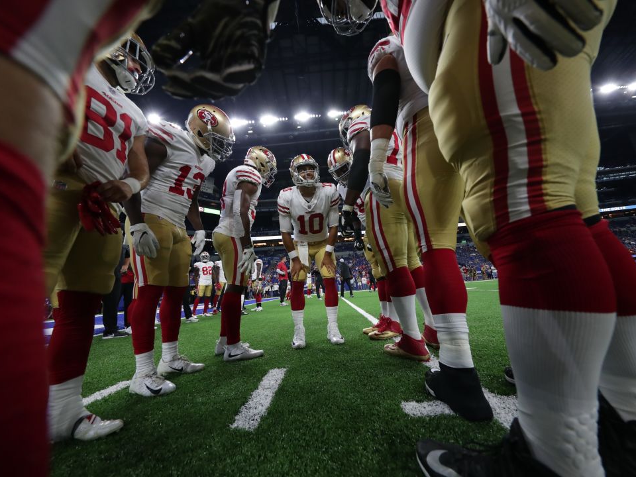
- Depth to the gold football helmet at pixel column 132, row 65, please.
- 137.0 cm
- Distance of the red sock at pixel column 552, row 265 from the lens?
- 54.2 cm
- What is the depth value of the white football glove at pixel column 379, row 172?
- 113.7 cm
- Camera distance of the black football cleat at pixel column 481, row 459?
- 63.7 cm
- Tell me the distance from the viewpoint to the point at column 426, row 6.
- 66.8 cm
